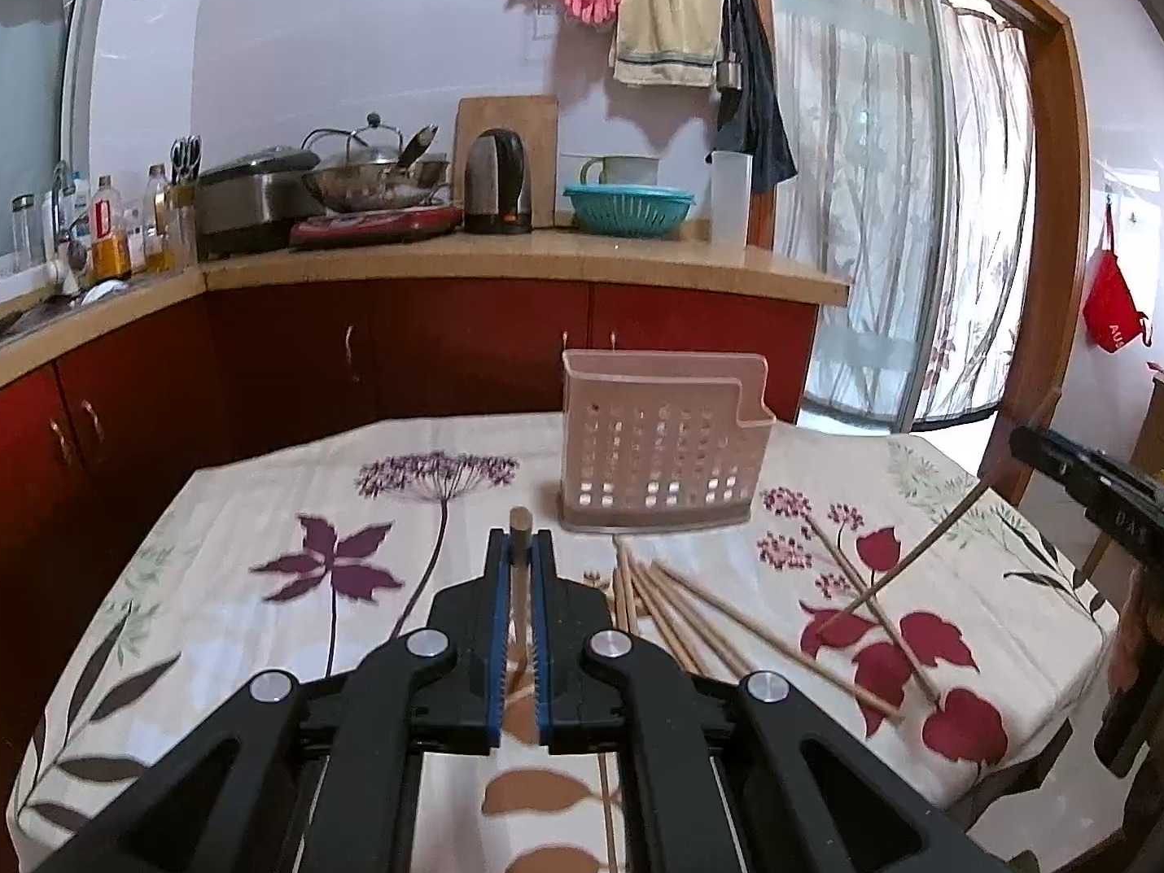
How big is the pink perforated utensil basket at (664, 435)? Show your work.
Physical size ≈ 15.5 cm
Opposite edges: (664, 530), (669, 352)
Size in the image = √((669 − 664)² + (530 − 352)²) = 178 px
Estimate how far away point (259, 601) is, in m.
0.334
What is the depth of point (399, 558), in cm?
39.2
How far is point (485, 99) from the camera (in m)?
1.066
